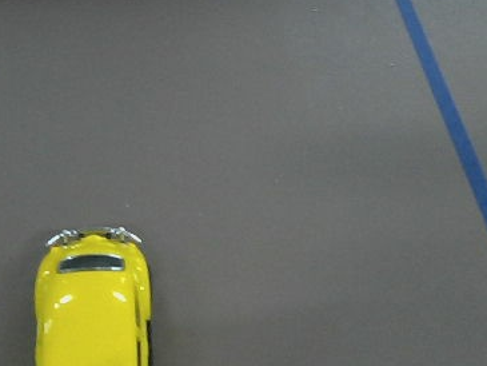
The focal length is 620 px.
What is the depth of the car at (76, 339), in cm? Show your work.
True size ≈ 4.4 cm
Edge pixels: (36, 339), (150, 339)
Size in pixels = 150 − 36 = 114 px
Depth = focal length × true size / size in pixels = 620 × 4.4 / 114 = 23.9 cm
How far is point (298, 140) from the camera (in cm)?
32.5
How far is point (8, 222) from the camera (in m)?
0.285
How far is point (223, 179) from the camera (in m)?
0.308
